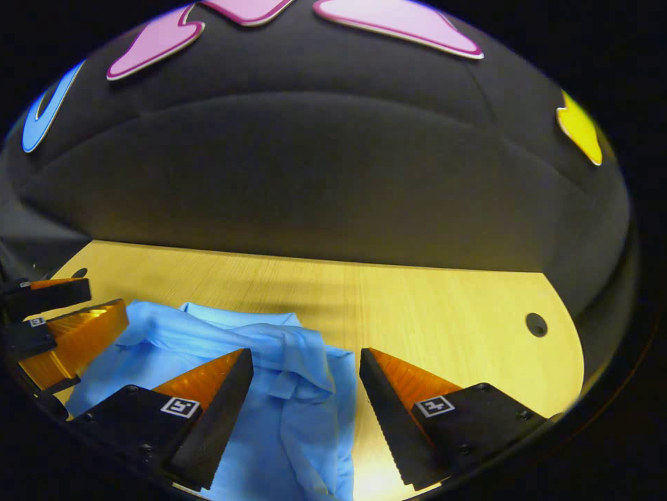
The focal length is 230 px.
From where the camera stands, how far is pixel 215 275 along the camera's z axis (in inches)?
10.38

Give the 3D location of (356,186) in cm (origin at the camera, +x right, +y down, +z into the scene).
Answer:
(2.4, -7.0, 20.7)

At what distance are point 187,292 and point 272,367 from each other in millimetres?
162

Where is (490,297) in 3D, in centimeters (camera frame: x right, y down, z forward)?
(24.1, 7.6, 26.8)

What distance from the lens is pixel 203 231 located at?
26.0 cm

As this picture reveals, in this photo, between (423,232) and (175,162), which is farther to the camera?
(423,232)

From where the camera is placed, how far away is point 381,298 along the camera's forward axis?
260 millimetres

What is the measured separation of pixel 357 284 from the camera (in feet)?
0.908

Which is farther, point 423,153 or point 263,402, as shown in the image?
point 423,153

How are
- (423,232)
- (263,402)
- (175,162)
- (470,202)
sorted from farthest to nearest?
(423,232) → (470,202) → (175,162) → (263,402)

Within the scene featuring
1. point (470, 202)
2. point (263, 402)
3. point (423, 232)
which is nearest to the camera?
point (263, 402)

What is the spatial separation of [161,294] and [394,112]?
34.6 cm

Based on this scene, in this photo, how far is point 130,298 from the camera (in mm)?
202

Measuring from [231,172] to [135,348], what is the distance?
24.1 cm

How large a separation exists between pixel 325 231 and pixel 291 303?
0.103 meters

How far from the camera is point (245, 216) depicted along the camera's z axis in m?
0.239

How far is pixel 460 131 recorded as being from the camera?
0.491ft

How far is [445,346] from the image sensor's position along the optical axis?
20.9 cm

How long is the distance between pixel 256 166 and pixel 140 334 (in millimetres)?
234

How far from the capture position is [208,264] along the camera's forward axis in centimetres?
27.7

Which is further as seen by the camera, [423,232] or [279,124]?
[423,232]

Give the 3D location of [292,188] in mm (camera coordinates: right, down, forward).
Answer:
(-40, -69, 210)

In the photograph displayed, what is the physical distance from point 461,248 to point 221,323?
1.043ft
